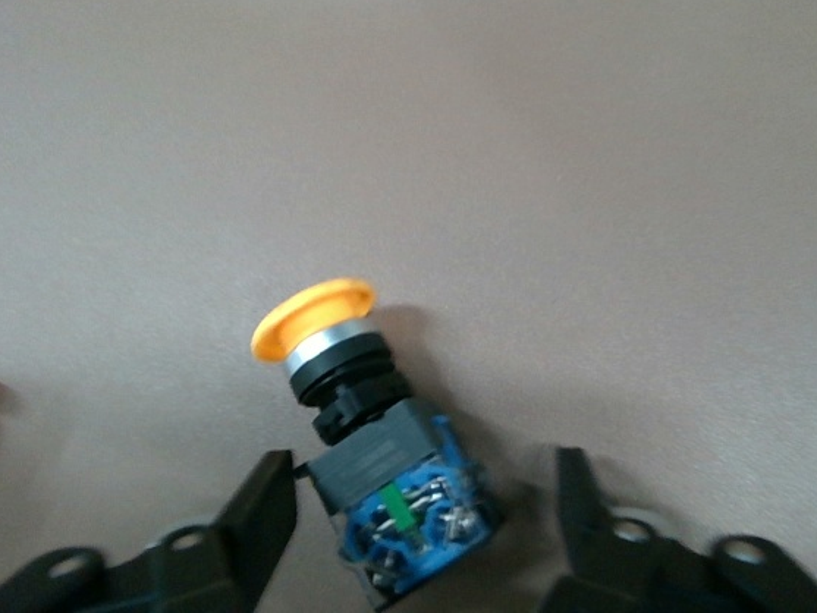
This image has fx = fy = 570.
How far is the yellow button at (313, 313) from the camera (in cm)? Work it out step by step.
Physical size ≈ 3.8 cm
Edges: (251, 347), (370, 284)
Apparent size = √((370 − 251)² + (347 − 284)²) = 135 px
Depth = focal length × physical size ÷ apparent size = 570 × 3.8 ÷ 135 = 16.0 cm
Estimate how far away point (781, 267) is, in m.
0.157
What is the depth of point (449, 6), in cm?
21.5
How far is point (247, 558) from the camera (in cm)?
12.0
